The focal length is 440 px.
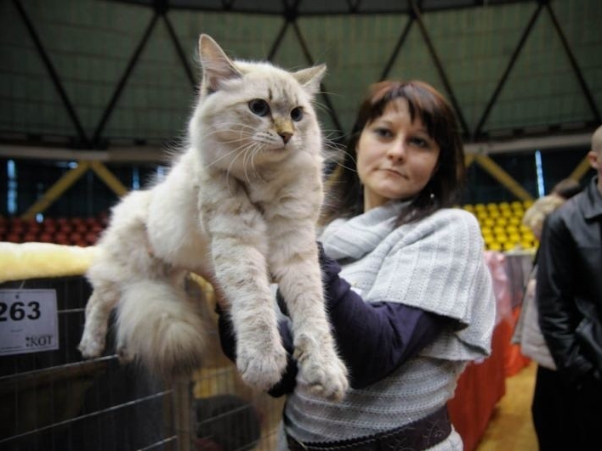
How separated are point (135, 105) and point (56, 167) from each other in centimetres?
41

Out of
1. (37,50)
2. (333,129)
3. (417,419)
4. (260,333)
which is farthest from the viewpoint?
(37,50)

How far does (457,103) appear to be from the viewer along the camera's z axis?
247 centimetres

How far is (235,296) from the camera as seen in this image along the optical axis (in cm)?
64

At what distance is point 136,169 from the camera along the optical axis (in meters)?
1.34

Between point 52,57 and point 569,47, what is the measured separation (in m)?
2.29

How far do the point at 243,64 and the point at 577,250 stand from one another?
45.7 inches

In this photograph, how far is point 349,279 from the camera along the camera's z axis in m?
0.92

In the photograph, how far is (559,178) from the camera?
2.02 meters

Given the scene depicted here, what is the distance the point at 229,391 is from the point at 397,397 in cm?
52

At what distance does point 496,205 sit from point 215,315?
2.48 meters

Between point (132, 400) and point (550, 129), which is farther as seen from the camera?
point (550, 129)

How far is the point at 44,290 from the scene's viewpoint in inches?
29.9

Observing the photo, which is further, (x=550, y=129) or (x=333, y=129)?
(x=550, y=129)

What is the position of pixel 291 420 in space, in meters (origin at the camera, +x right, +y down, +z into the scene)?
(-0.02, 0.41, 0.92)

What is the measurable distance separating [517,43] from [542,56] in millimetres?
182

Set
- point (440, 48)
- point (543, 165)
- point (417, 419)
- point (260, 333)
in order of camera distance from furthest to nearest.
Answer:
point (440, 48) → point (543, 165) → point (417, 419) → point (260, 333)

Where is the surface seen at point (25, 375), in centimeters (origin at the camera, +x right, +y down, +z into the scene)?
(-46, 25, 74)

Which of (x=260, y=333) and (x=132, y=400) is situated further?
(x=132, y=400)

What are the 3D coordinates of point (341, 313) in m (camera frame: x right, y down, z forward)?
(0.06, 0.14, 0.68)

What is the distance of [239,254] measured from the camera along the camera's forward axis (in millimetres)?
651

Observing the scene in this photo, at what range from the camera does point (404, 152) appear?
0.93 meters

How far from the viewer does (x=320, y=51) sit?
1.88 m
